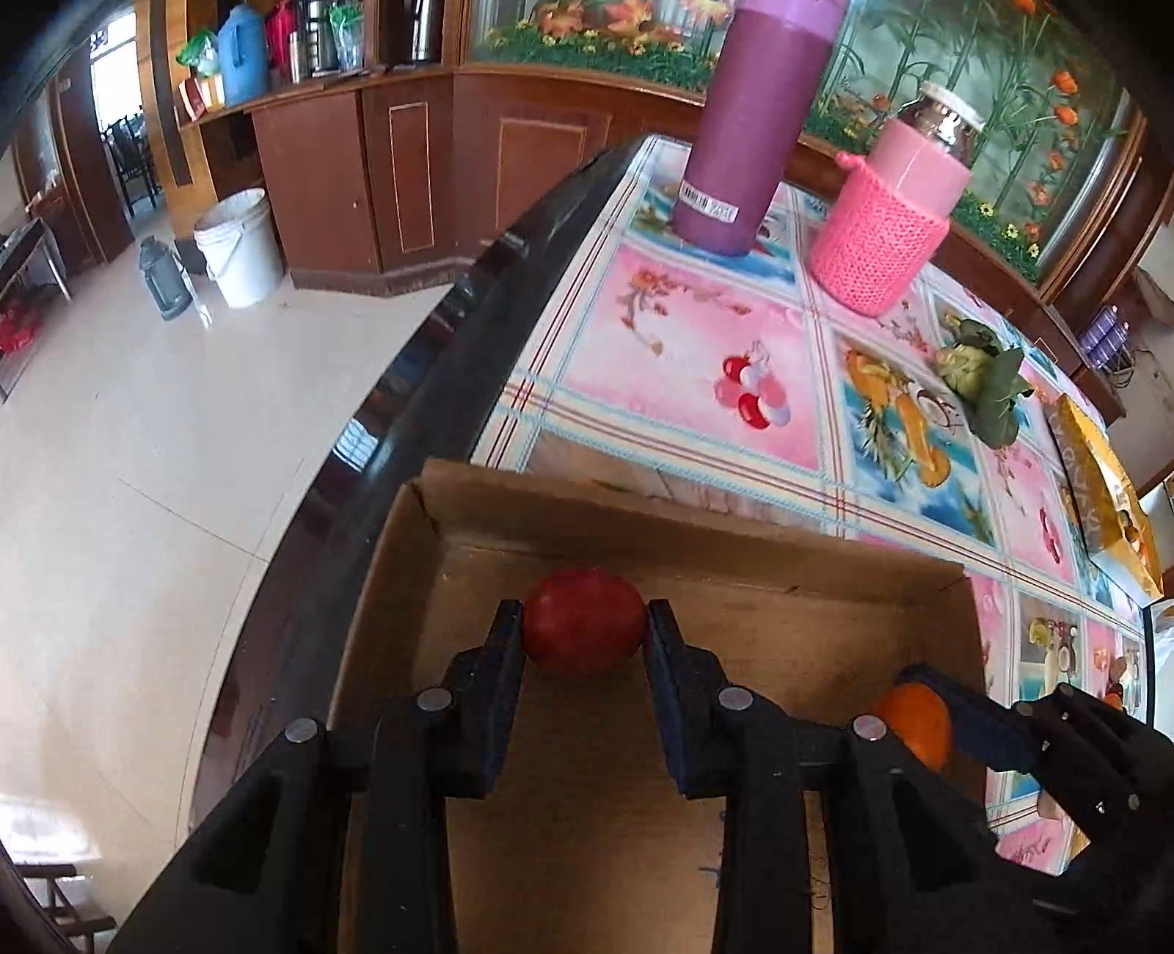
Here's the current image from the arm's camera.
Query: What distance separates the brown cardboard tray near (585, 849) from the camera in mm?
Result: 102 millimetres, roughly.
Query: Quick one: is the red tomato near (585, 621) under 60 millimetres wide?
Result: yes
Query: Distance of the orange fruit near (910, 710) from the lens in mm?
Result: Roughly 98 millimetres.
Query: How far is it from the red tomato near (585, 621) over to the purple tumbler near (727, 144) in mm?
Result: Roughly 273 millimetres.
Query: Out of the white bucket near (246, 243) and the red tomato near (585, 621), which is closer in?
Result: I'd say the red tomato.
